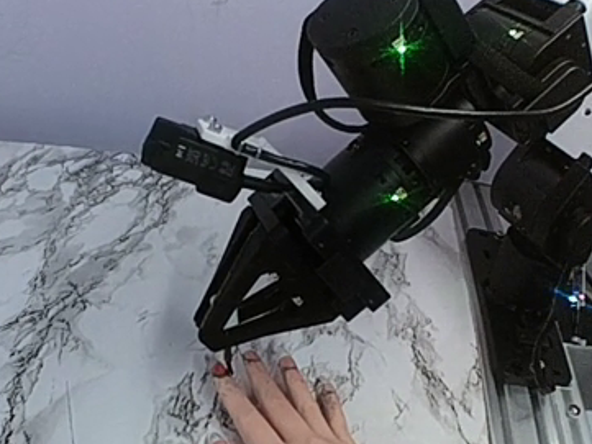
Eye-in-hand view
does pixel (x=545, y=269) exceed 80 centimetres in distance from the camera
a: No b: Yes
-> a
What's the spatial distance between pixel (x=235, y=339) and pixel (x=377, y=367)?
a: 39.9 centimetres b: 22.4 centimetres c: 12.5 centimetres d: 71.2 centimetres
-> c
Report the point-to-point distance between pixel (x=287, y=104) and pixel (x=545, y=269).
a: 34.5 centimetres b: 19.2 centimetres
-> a
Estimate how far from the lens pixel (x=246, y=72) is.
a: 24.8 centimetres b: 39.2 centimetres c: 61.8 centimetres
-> c
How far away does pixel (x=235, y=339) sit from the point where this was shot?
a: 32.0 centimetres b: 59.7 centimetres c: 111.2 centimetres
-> a
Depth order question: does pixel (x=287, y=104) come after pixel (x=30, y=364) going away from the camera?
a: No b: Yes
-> b
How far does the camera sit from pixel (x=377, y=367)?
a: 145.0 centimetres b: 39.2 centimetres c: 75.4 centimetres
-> b
